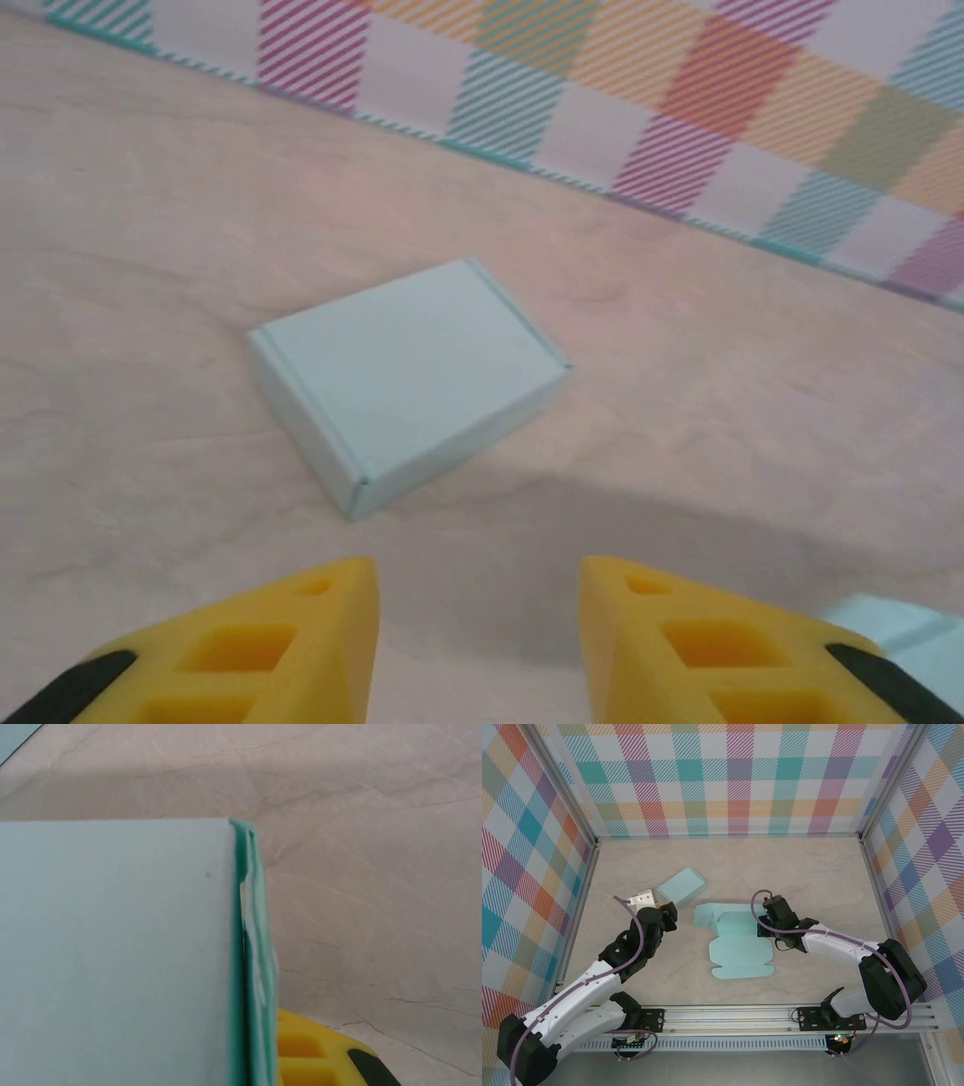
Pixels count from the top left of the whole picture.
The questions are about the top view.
Could you tell me whether the closed small box located at (403, 378) would fit into a gap 3.3 inches wide?
No.
